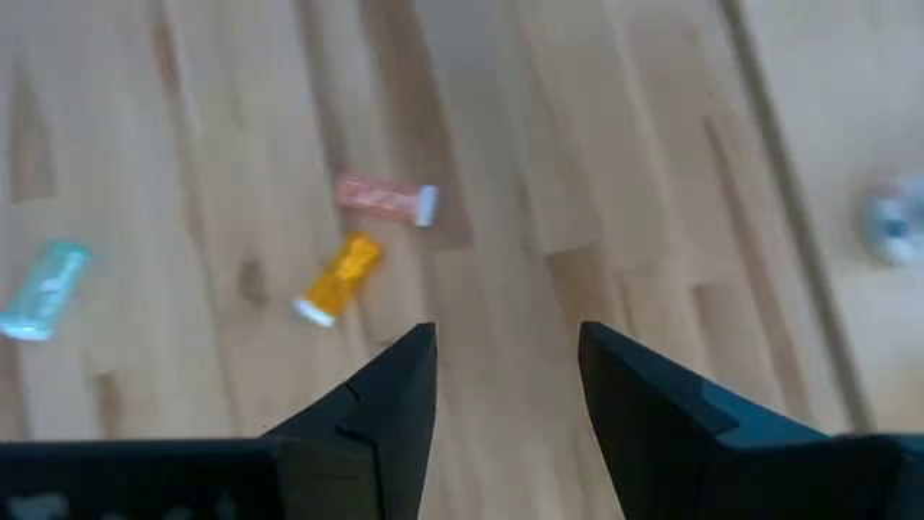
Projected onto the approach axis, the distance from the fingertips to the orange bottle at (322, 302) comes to 169 millimetres.
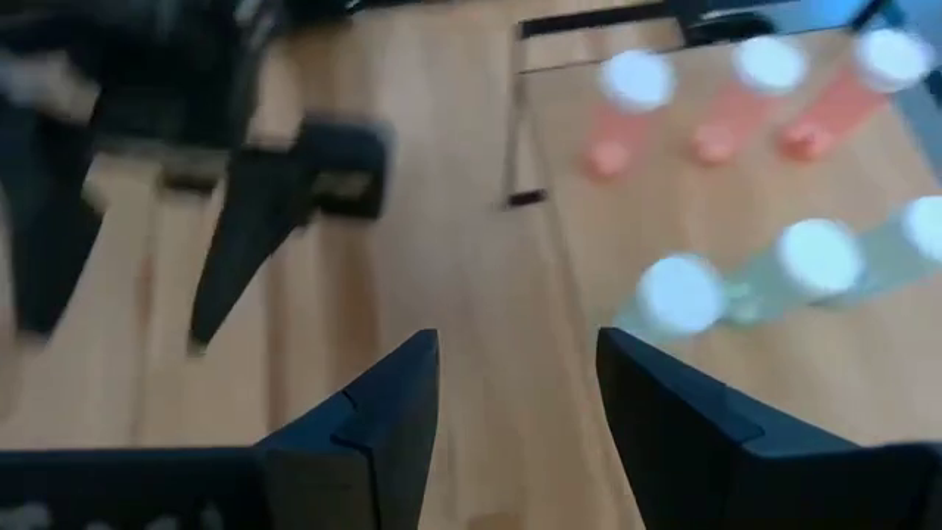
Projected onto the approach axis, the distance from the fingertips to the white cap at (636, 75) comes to 107 millimetres.
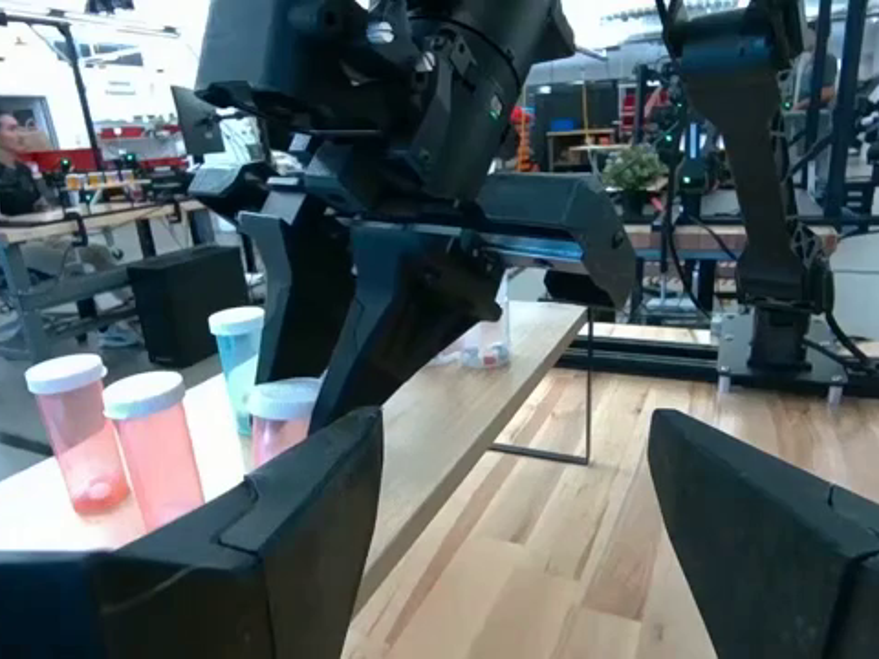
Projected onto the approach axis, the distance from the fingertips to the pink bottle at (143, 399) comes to 88 millimetres.
